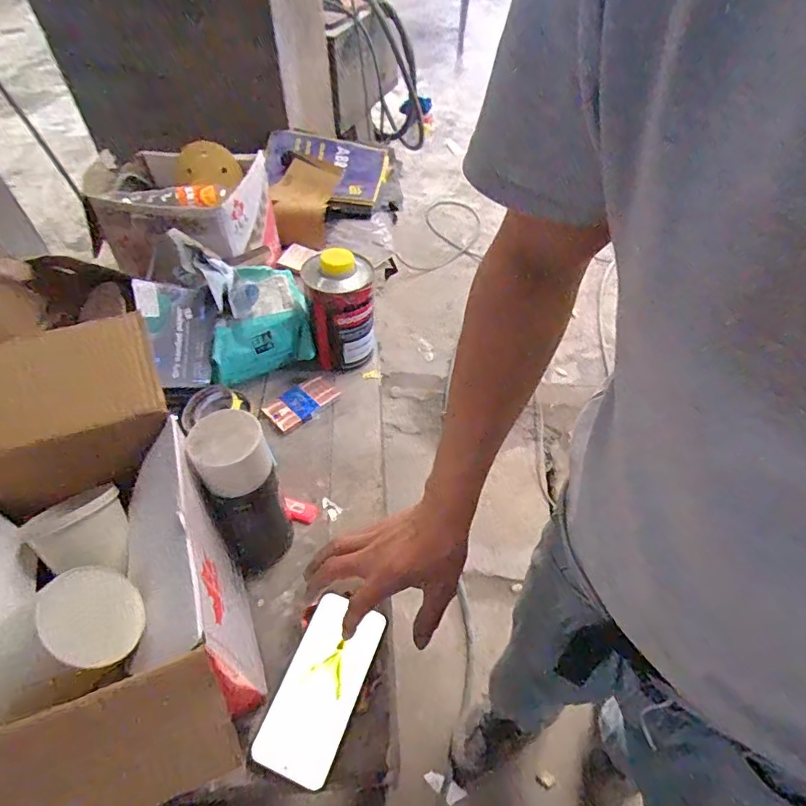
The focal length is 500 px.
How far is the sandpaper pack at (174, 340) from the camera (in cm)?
63.6
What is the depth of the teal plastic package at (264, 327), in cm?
73.4
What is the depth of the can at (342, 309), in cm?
72.5
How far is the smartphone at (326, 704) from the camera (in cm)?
46.7
